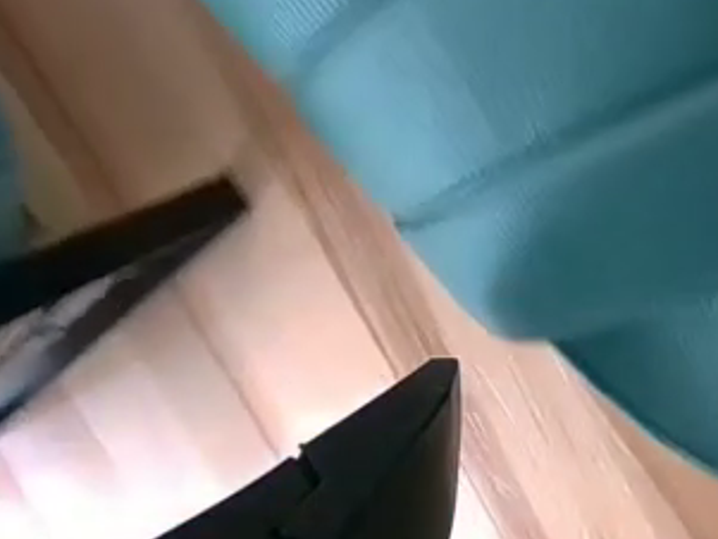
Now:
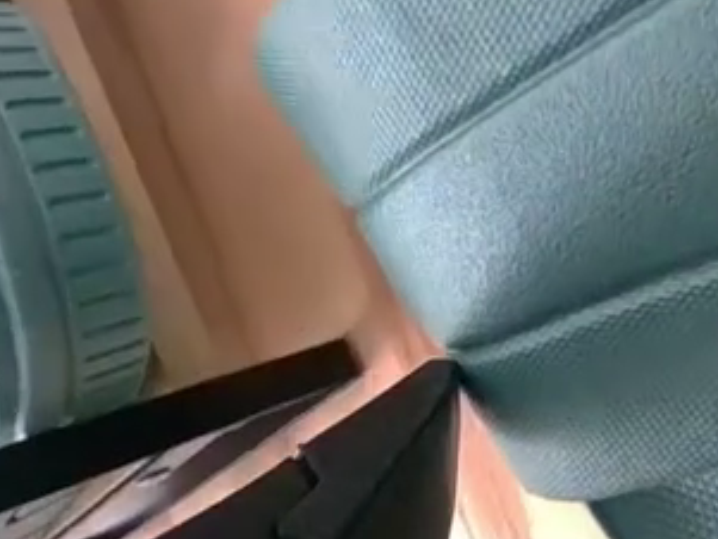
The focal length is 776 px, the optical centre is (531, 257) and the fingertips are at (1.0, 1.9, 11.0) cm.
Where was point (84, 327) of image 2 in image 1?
out of view
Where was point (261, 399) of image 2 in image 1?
[147, 241]
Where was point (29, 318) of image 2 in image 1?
out of view
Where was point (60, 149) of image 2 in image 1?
out of view
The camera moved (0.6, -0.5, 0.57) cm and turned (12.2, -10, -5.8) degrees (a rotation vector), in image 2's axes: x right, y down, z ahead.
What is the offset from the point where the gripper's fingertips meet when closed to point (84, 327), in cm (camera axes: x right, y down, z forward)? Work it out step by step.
Match in image 1: out of view, so can't triangulate
Depth ≈ 12.2 cm
Right of the camera = (x - centre x) * depth / focal length = (84 - 531) * 12.2 / 776 = -7.0 cm
Down from the camera = (y - centre y) * depth / focal length = (327 - 257) * 12.2 / 776 = 1.1 cm
From the fingertips = (right, down, depth) - fingertips = (-7.0, 1.1, 12.2) - (1.0, 1.9, 11.0) = (-8.0, -0.8, 1.2) cm
Would the fingertips close on that exact spot? no
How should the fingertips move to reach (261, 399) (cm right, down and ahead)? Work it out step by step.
Match in image 1: (147, 241)
Lens distortion: small
Corrected for the turn = (147, 241) rotated by (-12.2, 10, 5.8) degrees = (295, 373)
Disparity in x = 295 - 261 = 34 px
Pixels from centre = 295 - 531 = -236 px
Depth = (focal length * move right - pixels from centre * move ahead) / disparity = (776 * 0.6 - (-236) * 0.57) / 34 = (465.6 - (-134.52)) / 34 = 600.12 / 34 = 17.7 cm
Right of the camera = (x - centre x) * depth / focal length = (261 - 531) * 17.7 / 776 = -6.2 cm
Down from the camera = (y - centre y) * depth / focal length = (399 - 257) * 17.7 / 776 = 3.2 cm
From the fingertips = (right, down, depth) - fingertips = (-6.2, 3.2, 17.7) - (1.0, 1.9, 11.0) = (-7.2, 1.3, 6.7) cm
Would the fingertips close on that exact spot? no
